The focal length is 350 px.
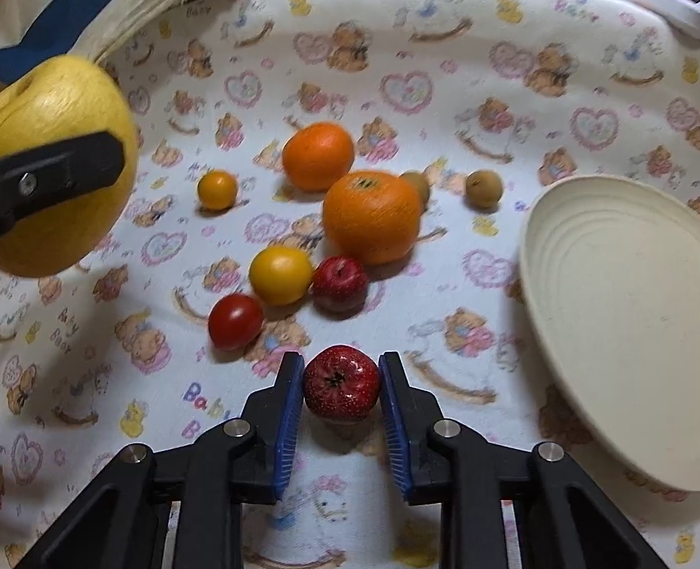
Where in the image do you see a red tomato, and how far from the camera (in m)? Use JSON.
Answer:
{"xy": [234, 320], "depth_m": 0.143}

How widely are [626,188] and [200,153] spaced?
1.127ft

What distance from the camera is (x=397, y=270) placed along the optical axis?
0.579ft

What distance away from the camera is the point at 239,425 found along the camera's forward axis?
0.07m

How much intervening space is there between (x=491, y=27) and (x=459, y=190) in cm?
11.0

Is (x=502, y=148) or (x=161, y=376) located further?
(x=502, y=148)

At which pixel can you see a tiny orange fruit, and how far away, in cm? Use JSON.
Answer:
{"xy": [216, 190], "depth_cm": 21.0}

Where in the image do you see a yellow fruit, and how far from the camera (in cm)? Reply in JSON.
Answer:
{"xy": [281, 275], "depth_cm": 15.3}

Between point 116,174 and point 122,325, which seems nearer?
point 116,174

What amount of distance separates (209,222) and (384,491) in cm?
19.3

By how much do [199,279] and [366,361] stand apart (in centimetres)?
12.1

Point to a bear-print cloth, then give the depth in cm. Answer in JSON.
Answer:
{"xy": [510, 77], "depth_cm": 17.2}

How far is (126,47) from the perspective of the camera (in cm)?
22.3

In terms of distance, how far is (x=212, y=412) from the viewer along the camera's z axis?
5.29 inches

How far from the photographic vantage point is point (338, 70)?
0.682ft

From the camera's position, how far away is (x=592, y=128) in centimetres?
17.1

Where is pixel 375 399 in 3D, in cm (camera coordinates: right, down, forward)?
(0.8, 3.8, 10.9)

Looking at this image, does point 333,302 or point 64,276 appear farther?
point 64,276

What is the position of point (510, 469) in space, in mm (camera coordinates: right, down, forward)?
(37, 43, 65)

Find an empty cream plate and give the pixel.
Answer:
[646,326]

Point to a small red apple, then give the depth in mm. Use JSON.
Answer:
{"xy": [341, 382], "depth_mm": 106}

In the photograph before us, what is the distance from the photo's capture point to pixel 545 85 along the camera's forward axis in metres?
0.17

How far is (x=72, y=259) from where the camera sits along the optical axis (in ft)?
0.32
